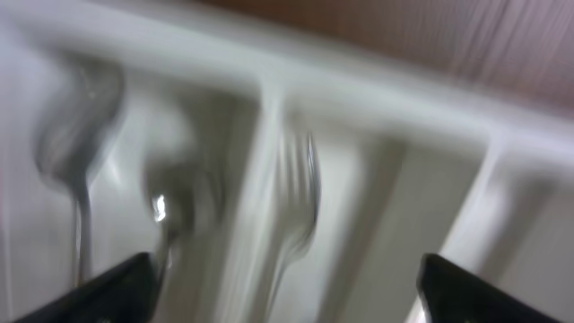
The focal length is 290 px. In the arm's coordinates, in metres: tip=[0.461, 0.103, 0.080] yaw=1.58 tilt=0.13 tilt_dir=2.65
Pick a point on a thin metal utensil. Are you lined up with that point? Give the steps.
Thin metal utensil: pixel (300, 176)
Going straight down, the gripper lands at: (276, 174)
Offset right in the image ≈ 0.014 m
Offset up in the image ≈ -0.001 m
Image right, in the arm's axes = (cos(yaw), sin(yaw)) = (cos(1.58), sin(1.58)) = (-0.009, 1.000)
Image up, in the arm's axes = (-sin(yaw), cos(yaw)) = (-1.000, -0.009)
Move = offset right · image right + offset up · image up = 0.014 · (-0.009, 1.000) + (-0.001) · (-1.000, -0.009) = (0.001, 0.014) m
Goal = tip + move = (0.461, 0.103) + (0.001, 0.014) = (0.462, 0.117) m
Distance to move = √(0.001² + 0.014²) = 0.014 m
Lined up (within 0.02 m)? 0.014 < 0.02, so yes
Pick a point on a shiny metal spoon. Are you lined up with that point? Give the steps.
Shiny metal spoon: pixel (74, 126)
Going straight down, the gripper lands at: (276, 174)
Offset right in the image ≈ -0.105 m
Offset up in the image ≈ 0.033 m
Image right, in the arm's axes = (cos(yaw), sin(yaw)) = (cos(1.58), sin(1.58)) = (-0.009, 1.000)
Image up, in the arm's axes = (-sin(yaw), cos(yaw)) = (-1.000, -0.009)
Move = offset right · image right + offset up · image up = -0.105 · (-0.009, 1.000) + 0.033 · (-1.000, -0.009) = (-0.032, -0.105) m
Goal = tip + move = (0.461, 0.103) + (-0.032, -0.105) = (0.429, -0.002) m
Distance to move = √((-0.032)² + (-0.105)²) = 0.110 m
Lined up (within 0.02 m)? 0.110 ≥ 0.02, so no
